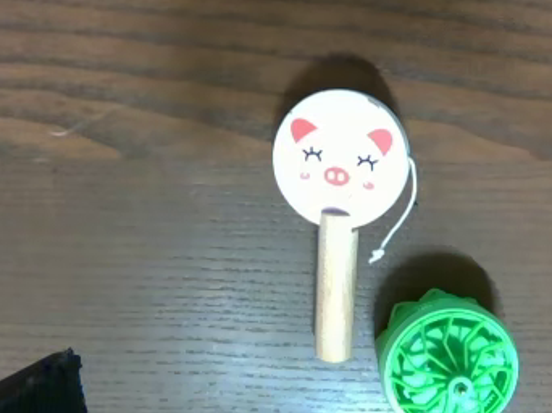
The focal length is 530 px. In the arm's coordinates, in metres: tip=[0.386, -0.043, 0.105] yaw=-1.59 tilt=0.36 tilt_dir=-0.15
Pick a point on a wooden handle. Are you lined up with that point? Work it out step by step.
Wooden handle: at (330, 220)
Spot straight below the gripper: (310, 252)
Offset right in the picture ≈ 0.007 m
Offset up in the picture ≈ 0.016 m
Picture right, in the arm's axes = (cos(yaw), sin(yaw)) = (cos(-1.59), sin(-1.59)) = (-0.019, -1.000)
Picture up, in the arm's axes = (-sin(yaw), cos(yaw)) = (1.000, -0.019)
Move = offset right × picture right + offset up × picture up = 0.007 × (-0.019, -1.000) + 0.016 × (1.000, -0.019) = (0.016, -0.007) m
Goal = tip + move = (0.386, -0.043) + (0.016, -0.007) = (0.402, -0.050) m
Distance to move = √(0.016² + (-0.007)²) = 0.017 m
Lined up (within 0.02 m)? 0.017 < 0.02, so yes
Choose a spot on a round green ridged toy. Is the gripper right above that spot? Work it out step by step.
Round green ridged toy: at (447, 367)
Spot straight below the gripper: (310, 252)
Offset right in the picture ≈ 0.050 m
Offset up in the picture ≈ -0.037 m
Picture right, in the arm's axes = (cos(yaw), sin(yaw)) = (cos(-1.59), sin(-1.59)) = (-0.019, -1.000)
Picture up, in the arm's axes = (-sin(yaw), cos(yaw)) = (1.000, -0.019)
Move = offset right × picture right + offset up × picture up = 0.050 × (-0.019, -1.000) + (-0.037) × (1.000, -0.019) = (-0.038, -0.049) m
Goal = tip + move = (0.386, -0.043) + (-0.038, -0.049) = (0.348, -0.092) m
Distance to move = √((-0.038)² + (-0.049)²) = 0.062 m
Lined up (within 0.02 m)? 0.062 ≥ 0.02, so no
